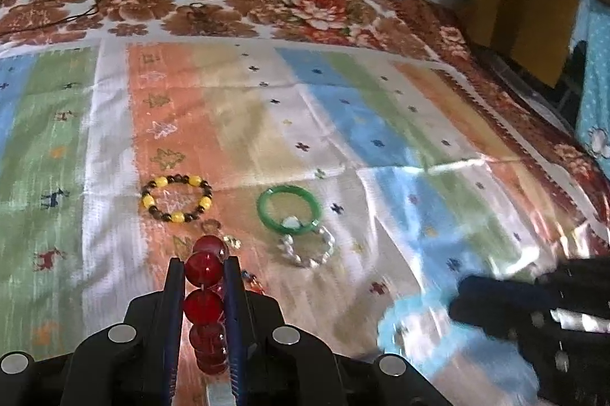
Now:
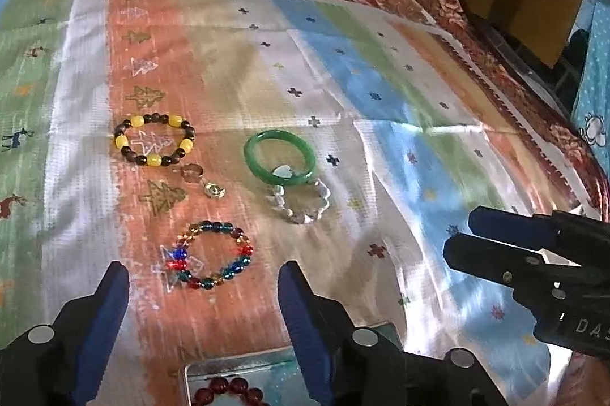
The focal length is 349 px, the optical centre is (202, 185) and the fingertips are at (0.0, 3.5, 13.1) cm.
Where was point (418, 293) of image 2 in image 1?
[416, 323]
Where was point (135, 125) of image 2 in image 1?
[160, 185]
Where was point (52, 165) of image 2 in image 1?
[88, 223]
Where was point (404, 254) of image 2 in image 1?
[403, 289]
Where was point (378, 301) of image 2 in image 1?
[378, 333]
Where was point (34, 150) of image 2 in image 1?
[70, 210]
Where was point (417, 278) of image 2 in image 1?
[416, 310]
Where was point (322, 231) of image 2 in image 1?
[327, 274]
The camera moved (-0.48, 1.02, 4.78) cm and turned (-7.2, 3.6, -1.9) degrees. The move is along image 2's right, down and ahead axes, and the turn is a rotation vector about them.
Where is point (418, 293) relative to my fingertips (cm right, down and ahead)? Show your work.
In image 1: (416, 323)
Lens distortion: too large to triangulate
Depth by eye ≈ 27.3 cm
Right of the camera ≈ 20.4 cm
Down from the camera ≈ 10.2 cm
From the fingertips = (right, down, depth) - fingertips = (20.4, 10.2, 27.3) - (0.0, 3.5, 13.1) = (20.4, 6.7, 14.2) cm
Between the fingers? no
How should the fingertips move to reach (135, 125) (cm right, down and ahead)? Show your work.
In image 1: (160, 185)
Lens distortion: too large to triangulate
Depth by eye ≈ 35.3 cm
Right of the camera ≈ -6.9 cm
Down from the camera ≈ -6.2 cm
From the fingertips = (right, down, depth) - fingertips = (-6.9, -6.2, 35.3) - (0.0, 3.5, 13.1) = (-6.9, -9.7, 22.2) cm
Between the fingers? no
